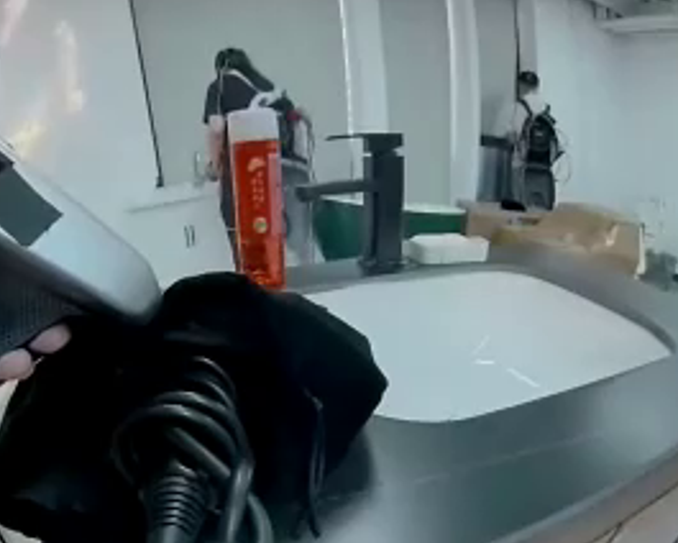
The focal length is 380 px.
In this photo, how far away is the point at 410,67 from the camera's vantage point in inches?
134.28

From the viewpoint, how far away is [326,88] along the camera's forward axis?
3243 millimetres

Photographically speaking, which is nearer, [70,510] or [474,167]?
[70,510]

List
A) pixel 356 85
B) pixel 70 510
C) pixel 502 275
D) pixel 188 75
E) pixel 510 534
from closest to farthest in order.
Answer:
pixel 70 510, pixel 510 534, pixel 502 275, pixel 188 75, pixel 356 85

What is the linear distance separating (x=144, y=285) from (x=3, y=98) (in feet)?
10.251

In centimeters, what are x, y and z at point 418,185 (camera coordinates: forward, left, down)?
(364.5, -69.5, -74.9)

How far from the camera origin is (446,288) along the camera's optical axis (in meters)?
0.585

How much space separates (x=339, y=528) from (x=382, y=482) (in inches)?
1.50

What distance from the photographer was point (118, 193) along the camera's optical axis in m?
2.542

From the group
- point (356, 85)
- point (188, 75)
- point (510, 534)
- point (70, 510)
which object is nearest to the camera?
point (70, 510)

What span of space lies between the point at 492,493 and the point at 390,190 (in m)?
0.434

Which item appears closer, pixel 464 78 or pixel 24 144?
pixel 24 144

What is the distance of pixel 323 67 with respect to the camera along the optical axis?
320.2cm

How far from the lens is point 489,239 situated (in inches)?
121.17

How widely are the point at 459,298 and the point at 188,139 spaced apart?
277.3 cm

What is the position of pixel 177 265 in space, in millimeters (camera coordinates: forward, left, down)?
(2390, 1009, -79)

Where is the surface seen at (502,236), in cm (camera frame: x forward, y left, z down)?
(295.5, -117.0, -27.7)

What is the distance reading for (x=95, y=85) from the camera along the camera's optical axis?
92.99 inches

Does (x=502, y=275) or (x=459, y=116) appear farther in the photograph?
(x=459, y=116)

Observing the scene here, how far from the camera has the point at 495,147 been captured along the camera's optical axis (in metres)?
3.859

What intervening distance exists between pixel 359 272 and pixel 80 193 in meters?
2.629

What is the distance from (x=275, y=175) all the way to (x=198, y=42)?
290.5 centimetres

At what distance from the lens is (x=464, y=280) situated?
0.611 metres
